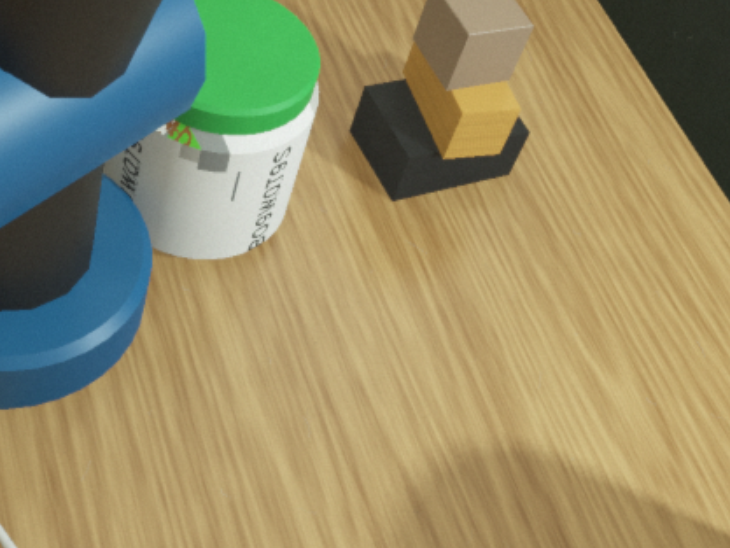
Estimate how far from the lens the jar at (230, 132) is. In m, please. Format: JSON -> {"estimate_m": 0.482}
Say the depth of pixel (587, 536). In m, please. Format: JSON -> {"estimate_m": 0.510}
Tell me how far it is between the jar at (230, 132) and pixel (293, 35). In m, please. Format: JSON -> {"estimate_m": 0.056}
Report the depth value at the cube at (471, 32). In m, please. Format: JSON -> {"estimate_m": 0.534}
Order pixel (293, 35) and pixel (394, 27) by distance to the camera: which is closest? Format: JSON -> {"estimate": "pixel (293, 35)"}
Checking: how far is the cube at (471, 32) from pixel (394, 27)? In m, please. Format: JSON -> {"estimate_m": 0.151}
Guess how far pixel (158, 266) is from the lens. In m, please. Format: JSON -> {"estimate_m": 0.540}
